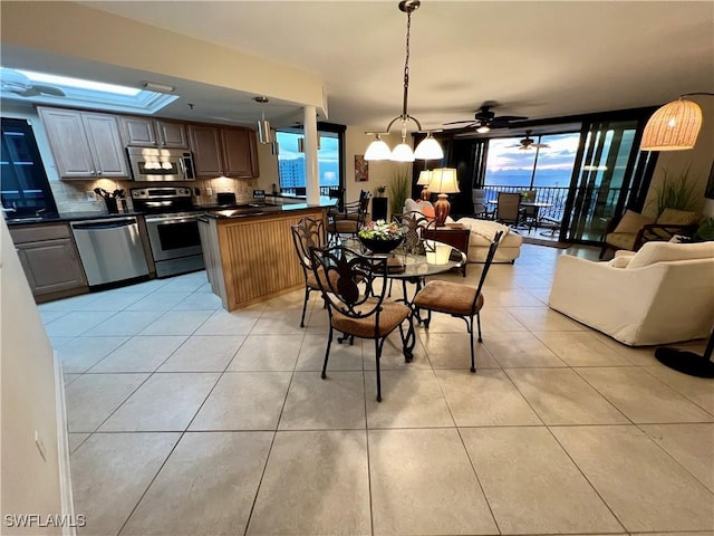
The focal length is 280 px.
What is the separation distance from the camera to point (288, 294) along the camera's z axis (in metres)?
3.45

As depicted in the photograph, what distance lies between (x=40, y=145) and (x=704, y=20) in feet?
21.2

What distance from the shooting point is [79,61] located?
6.65 feet

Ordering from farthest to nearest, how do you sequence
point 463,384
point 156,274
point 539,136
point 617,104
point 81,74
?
1. point 539,136
2. point 617,104
3. point 156,274
4. point 81,74
5. point 463,384

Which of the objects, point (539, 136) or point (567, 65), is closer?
point (567, 65)

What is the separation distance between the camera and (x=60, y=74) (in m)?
2.26

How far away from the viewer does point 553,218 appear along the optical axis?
8.38m

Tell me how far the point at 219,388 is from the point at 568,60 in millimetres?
4348

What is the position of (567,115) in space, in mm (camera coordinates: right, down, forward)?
(4177, -3025, 5594)

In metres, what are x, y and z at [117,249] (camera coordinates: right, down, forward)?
(-2.98, -0.23, 3.51)

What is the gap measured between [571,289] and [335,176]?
547 centimetres

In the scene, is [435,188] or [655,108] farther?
[655,108]

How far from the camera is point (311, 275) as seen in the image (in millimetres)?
2959

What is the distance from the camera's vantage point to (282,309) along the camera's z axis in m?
3.03

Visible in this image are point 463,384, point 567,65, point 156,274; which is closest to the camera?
point 463,384

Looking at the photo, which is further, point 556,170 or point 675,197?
point 556,170

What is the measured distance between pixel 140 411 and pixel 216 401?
0.44 meters

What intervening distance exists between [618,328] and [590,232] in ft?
15.0

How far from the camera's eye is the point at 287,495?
4.14 feet

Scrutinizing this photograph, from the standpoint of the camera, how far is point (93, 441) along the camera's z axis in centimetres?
151

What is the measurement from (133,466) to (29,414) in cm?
53

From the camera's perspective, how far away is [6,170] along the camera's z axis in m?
3.21

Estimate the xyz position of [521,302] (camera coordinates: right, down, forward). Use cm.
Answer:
(187, 39, 319)
